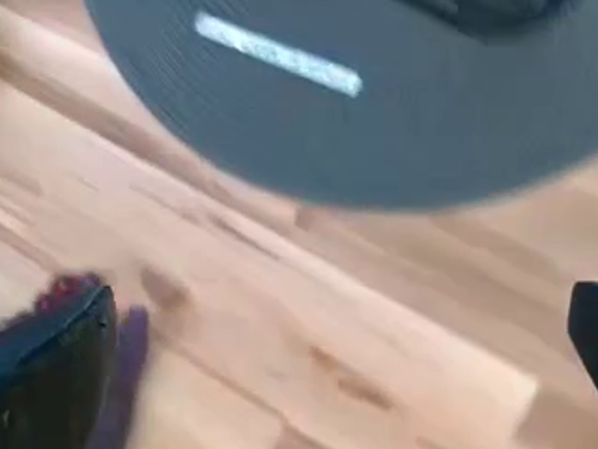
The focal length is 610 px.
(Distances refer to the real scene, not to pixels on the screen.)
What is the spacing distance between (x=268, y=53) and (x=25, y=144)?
0.589ft

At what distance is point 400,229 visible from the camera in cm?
30.6

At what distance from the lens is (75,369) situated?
9.0 cm

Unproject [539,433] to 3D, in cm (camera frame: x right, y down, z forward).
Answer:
(11.4, 9.9, 29.3)

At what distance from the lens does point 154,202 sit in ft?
1.169

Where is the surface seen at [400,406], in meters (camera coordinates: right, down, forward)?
(0.052, 0.094, 0.316)

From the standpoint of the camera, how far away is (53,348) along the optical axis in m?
0.083

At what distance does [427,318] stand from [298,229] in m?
0.081

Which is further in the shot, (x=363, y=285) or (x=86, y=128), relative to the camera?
(x=86, y=128)

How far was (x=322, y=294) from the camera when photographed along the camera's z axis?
325 mm

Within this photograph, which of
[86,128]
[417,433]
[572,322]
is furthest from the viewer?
[86,128]

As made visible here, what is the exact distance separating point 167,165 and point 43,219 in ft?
0.332

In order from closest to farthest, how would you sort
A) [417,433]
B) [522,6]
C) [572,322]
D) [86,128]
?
[572,322] < [522,6] < [417,433] < [86,128]

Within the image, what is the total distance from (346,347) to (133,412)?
14.8 cm

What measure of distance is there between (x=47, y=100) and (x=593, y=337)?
35.8cm

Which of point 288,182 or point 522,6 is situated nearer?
point 522,6

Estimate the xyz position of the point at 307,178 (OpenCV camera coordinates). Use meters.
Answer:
(0.004, -0.024, 0.320)

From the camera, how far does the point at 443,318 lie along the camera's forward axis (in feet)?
0.995

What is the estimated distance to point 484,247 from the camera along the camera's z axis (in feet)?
0.960

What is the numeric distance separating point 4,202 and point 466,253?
29.7cm

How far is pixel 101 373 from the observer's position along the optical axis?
10.1 centimetres

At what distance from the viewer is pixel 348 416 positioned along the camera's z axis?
12.88 inches
